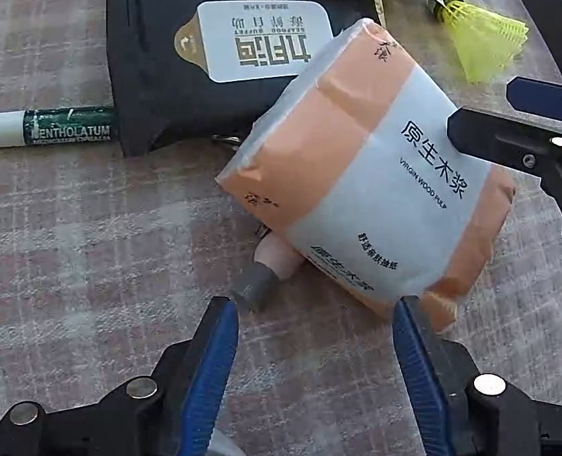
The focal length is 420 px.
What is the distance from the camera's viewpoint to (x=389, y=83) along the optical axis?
0.143 m

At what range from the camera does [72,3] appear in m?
0.182

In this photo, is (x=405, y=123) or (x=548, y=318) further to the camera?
(x=548, y=318)

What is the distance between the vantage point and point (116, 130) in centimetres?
16.6

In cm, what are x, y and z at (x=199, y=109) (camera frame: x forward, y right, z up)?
(16.4, -3.4, 4.8)

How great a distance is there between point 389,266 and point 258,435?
0.305 ft

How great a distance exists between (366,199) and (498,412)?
0.279 ft

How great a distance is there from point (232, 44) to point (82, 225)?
0.102 metres

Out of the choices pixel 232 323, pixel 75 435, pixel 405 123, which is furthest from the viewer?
pixel 405 123

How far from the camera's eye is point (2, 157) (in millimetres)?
155

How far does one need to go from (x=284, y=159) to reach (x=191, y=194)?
67mm

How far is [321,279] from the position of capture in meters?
0.192

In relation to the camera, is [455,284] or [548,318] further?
[548,318]

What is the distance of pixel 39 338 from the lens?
145 mm

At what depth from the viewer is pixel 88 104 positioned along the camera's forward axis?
17.5cm

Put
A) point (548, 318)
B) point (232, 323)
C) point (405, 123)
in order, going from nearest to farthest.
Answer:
1. point (232, 323)
2. point (405, 123)
3. point (548, 318)

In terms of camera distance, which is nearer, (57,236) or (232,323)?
(232,323)

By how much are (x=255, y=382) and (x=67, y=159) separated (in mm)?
127

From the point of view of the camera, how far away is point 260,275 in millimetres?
170

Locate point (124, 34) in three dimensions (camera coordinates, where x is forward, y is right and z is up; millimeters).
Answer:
(155, -69, 81)

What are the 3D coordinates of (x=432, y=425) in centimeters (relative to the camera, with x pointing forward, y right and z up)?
(7.4, 3.0, -4.1)

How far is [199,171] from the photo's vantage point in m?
0.186

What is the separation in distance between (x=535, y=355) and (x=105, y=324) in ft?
0.833
